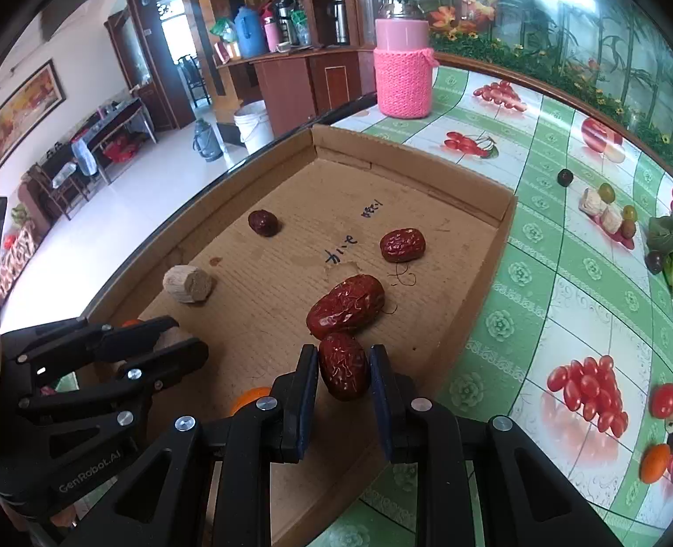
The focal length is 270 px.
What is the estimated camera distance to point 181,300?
0.166 metres

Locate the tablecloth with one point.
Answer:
(584, 297)

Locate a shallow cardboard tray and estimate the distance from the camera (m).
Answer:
[503,209], 0.167 m

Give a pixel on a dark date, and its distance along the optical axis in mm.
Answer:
(263, 223), 193 mm

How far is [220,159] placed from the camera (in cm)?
185.1

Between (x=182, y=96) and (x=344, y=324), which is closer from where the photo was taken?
(x=344, y=324)

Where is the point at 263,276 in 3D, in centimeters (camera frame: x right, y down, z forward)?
(-5.0, 0.2, 18.1)

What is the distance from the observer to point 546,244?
17.3 centimetres

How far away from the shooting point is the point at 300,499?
0.100 meters

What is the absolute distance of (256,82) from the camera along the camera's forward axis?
1.564 metres

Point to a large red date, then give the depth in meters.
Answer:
[347, 307], 0.133 meters

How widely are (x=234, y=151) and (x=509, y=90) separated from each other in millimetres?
2060

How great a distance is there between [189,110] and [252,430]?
3.929 meters

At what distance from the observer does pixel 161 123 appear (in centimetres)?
273.3

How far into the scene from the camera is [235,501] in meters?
0.039

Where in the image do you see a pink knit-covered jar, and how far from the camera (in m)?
(404, 73), 0.257 m

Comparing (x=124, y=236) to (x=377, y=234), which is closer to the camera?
(x=377, y=234)

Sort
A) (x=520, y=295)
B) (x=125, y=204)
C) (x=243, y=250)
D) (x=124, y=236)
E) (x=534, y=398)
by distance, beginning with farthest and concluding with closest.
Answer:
(x=125, y=204) > (x=124, y=236) > (x=243, y=250) > (x=520, y=295) > (x=534, y=398)

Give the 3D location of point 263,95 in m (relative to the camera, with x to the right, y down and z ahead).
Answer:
(-0.433, -1.056, 1.306)

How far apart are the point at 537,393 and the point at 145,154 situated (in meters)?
3.678

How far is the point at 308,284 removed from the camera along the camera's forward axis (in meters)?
0.173

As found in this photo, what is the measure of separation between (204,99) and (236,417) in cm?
468.7

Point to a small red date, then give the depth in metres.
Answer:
[403, 245], 0.164 metres
